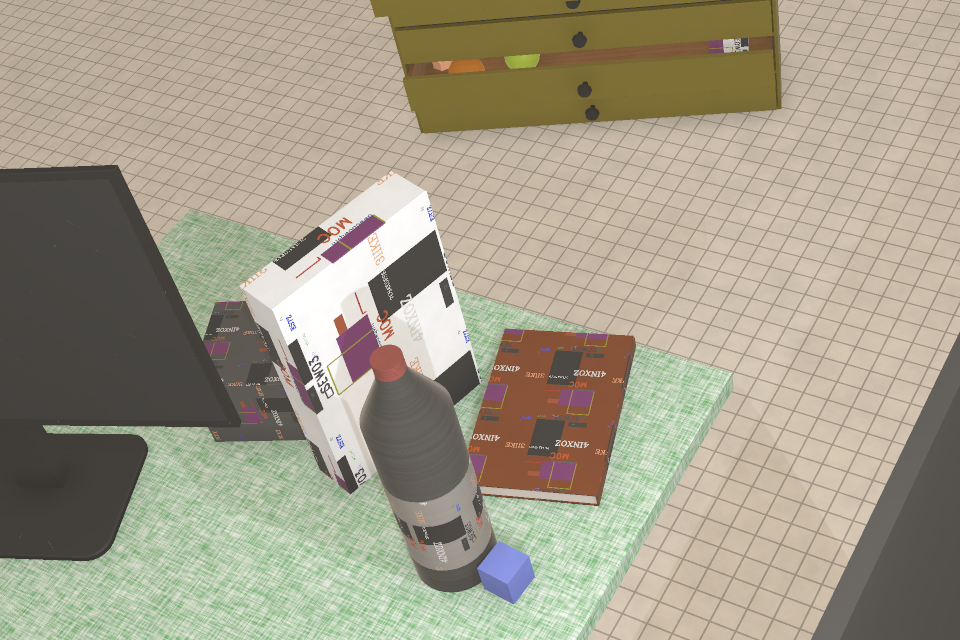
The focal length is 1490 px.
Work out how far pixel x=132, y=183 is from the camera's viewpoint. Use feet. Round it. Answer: 10
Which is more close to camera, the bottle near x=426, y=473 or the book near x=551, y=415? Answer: bottle
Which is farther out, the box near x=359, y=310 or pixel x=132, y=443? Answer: pixel x=132, y=443
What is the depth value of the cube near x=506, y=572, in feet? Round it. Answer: 5
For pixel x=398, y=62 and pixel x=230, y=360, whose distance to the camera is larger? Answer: pixel x=398, y=62
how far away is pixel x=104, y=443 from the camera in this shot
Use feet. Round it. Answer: 6
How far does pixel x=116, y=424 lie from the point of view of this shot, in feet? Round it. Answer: 5
